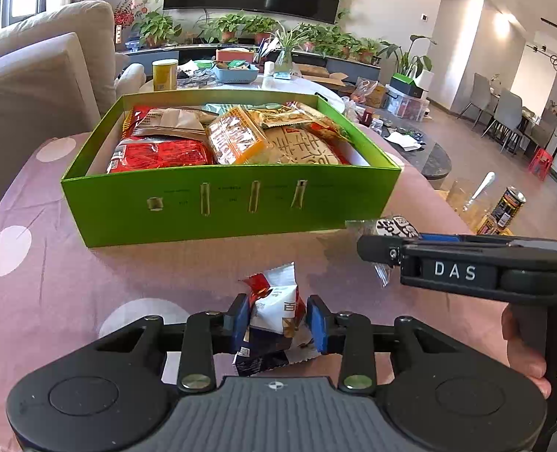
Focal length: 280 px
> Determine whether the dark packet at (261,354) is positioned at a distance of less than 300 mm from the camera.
yes
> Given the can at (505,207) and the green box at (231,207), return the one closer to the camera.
the green box
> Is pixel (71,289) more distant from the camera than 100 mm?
yes
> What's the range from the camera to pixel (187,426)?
42 mm
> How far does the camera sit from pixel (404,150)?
906 mm
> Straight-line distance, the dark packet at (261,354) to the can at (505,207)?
545 mm
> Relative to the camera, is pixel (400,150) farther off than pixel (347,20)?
no
